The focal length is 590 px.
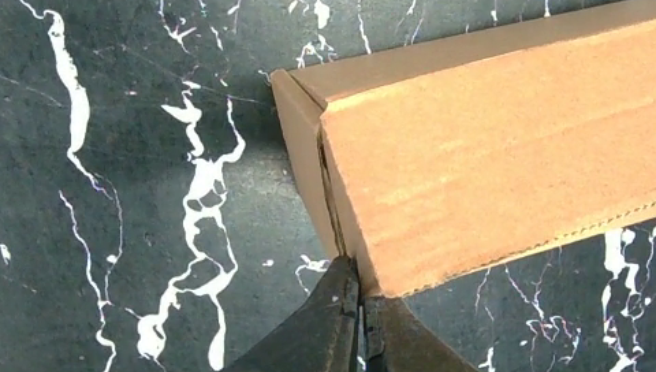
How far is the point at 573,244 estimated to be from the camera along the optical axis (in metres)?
0.276

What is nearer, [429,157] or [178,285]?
[429,157]

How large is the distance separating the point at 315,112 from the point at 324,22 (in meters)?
0.083

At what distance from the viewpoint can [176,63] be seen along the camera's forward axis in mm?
217

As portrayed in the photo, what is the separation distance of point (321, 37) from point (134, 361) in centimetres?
15.3

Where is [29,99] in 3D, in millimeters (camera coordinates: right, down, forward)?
(-103, -30, 212)

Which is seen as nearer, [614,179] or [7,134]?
[614,179]

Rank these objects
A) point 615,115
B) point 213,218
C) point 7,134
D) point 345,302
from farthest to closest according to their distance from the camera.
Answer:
point 213,218 → point 7,134 → point 615,115 → point 345,302

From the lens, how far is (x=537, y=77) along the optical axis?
0.140m

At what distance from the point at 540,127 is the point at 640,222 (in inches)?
7.23

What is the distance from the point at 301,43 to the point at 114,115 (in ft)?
0.238

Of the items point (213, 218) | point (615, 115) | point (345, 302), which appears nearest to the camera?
point (345, 302)

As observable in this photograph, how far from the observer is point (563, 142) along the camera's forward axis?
130mm

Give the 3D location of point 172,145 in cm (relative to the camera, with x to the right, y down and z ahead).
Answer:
(-5.7, -1.5, 22.6)

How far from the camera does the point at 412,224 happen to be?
12.2 cm

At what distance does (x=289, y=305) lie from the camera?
0.256 metres

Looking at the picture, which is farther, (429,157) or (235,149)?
(235,149)

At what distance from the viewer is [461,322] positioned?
0.910 feet

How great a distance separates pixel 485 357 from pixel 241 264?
13.2 cm

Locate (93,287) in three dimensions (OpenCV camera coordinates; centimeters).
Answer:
(-9.2, 4.0, 23.8)

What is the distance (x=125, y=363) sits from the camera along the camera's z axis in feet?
0.820

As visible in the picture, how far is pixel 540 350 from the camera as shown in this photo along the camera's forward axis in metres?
0.293

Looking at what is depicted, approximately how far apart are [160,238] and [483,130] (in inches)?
5.84
